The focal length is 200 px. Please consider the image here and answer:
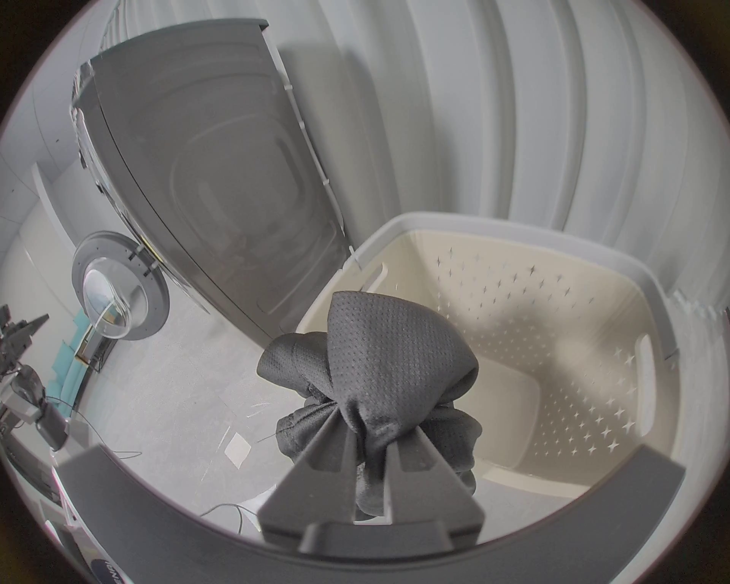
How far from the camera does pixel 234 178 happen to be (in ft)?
0.923

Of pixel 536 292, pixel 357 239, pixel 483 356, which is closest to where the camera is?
pixel 536 292

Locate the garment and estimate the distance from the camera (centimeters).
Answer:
[388,358], 7.0 centimeters

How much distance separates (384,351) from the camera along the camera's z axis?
71mm

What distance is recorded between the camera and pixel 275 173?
0.354 meters

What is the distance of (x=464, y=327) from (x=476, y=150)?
0.435 meters

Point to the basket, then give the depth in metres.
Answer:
(532, 243), 0.207 metres

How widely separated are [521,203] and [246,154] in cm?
66.8

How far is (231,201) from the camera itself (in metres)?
0.287

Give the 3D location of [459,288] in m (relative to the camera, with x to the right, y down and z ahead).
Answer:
(0.163, -0.005, 0.328)

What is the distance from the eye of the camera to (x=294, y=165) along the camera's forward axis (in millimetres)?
390

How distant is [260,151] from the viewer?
31.0cm

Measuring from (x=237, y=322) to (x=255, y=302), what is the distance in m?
0.052

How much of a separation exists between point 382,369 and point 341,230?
561 millimetres

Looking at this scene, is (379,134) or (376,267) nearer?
(376,267)

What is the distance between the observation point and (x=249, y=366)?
630 millimetres

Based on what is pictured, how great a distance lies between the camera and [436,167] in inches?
19.62

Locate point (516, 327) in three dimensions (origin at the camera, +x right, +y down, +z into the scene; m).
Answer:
(0.263, 0.062, 0.291)

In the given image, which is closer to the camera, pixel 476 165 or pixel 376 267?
pixel 376 267
